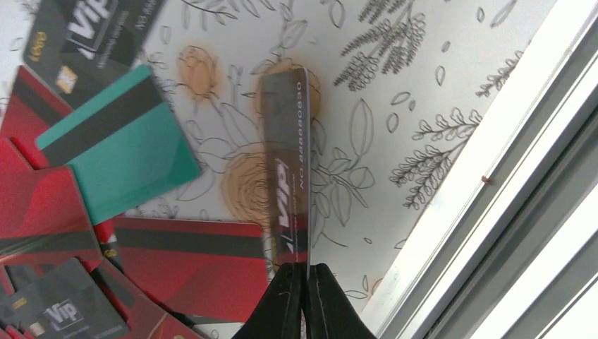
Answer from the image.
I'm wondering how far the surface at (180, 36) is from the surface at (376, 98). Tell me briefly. They're about 8.2 centimetres apart.
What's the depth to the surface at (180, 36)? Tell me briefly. 12.2 centimetres, roughly.
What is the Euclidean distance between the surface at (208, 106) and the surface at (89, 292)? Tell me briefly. About 13.7 centimetres.
